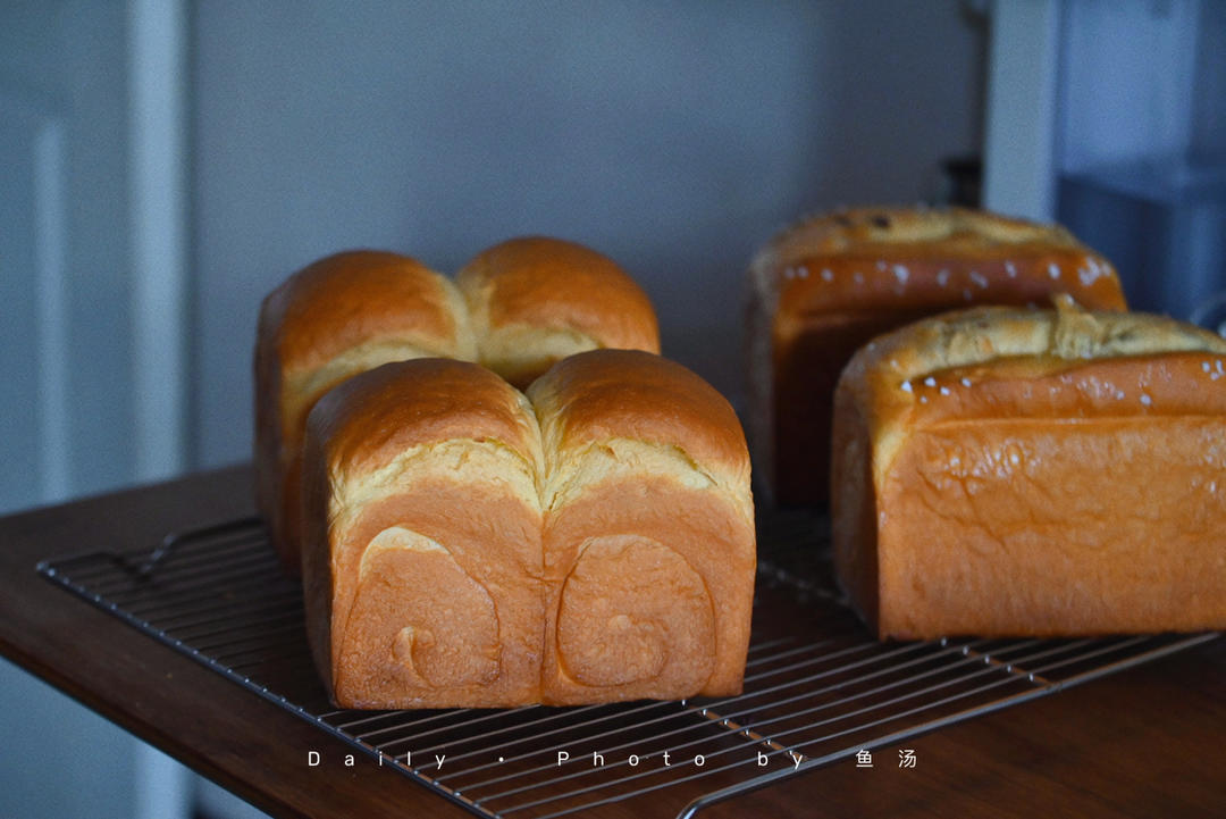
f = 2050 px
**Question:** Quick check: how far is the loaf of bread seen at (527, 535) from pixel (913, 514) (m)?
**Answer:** 0.193

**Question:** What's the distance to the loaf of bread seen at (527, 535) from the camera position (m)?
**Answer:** 0.849

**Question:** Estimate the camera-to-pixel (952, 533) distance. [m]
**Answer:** 0.937

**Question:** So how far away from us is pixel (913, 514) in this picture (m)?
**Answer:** 0.936

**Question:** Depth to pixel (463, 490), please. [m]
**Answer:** 0.842

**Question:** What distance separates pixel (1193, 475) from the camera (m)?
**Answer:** 0.935

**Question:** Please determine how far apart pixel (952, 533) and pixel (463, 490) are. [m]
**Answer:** 0.238

